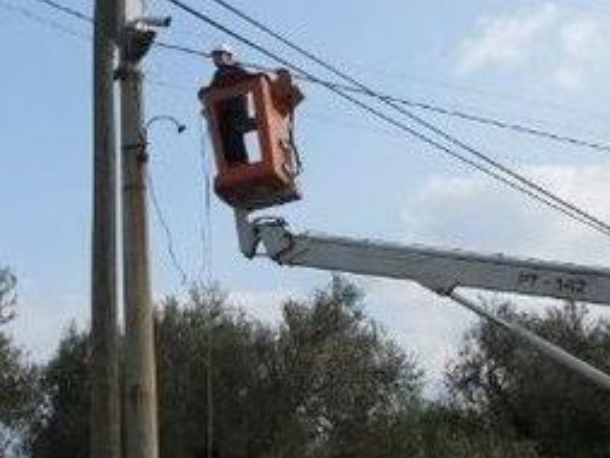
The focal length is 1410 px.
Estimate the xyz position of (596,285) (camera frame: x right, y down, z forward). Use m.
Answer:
(2.75, 0.54, 13.75)

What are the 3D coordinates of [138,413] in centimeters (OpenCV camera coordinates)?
(-145, 161, 1219)

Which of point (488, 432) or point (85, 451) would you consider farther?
point (85, 451)

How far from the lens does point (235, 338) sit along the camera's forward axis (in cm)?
3946

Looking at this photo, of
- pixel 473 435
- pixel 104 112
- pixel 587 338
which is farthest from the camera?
pixel 587 338

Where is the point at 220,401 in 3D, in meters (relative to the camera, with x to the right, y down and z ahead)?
(-2.36, 4.83, 39.38)

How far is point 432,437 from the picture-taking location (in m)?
25.4

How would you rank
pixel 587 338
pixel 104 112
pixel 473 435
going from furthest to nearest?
1. pixel 587 338
2. pixel 473 435
3. pixel 104 112

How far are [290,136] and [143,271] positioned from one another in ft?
7.07

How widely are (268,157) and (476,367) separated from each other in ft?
93.4

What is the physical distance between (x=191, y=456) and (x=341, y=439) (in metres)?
4.30

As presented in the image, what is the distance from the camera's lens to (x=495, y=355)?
131ft

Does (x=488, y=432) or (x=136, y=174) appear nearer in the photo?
(x=136, y=174)

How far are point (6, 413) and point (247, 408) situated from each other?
7680mm

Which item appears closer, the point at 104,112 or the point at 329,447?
the point at 104,112

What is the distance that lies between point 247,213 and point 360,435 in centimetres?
2557

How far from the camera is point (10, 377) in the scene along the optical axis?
3401cm

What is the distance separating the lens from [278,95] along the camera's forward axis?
44.6 ft

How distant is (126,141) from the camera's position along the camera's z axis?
504 inches

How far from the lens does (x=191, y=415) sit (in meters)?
38.8

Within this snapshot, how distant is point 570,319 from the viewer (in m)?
37.6

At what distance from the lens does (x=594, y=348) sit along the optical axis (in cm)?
3639

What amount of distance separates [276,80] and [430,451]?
11795 millimetres
